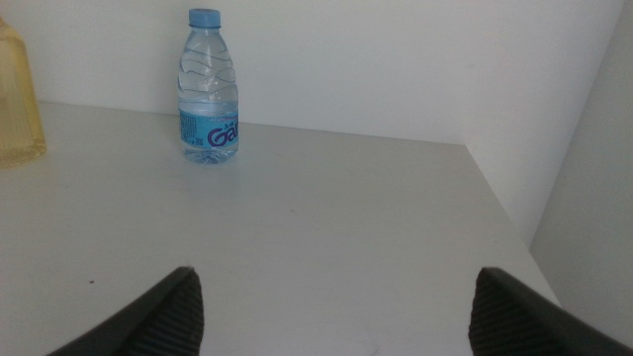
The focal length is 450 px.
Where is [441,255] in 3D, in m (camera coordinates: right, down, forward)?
(0.117, 0.067, 0.399)

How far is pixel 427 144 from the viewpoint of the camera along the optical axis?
0.65 m

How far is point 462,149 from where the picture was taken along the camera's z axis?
64.1 centimetres

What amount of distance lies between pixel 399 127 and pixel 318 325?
0.40 metres

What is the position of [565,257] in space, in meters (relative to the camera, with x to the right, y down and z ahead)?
(0.365, 0.111, 0.644)

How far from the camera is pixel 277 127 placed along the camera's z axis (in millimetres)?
655

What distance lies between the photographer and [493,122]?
64.0 centimetres

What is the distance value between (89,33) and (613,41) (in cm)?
68.0

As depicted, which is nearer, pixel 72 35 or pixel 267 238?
pixel 267 238

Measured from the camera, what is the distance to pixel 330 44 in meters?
0.59

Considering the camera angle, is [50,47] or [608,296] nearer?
[608,296]

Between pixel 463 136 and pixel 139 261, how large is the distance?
0.48 meters

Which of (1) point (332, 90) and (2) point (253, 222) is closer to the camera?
(2) point (253, 222)

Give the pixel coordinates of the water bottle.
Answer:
[209, 91]

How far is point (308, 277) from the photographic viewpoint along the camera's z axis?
0.35 m

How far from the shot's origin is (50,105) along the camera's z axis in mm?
655

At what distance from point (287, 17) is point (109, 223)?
13.29 inches

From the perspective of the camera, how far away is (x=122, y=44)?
596mm
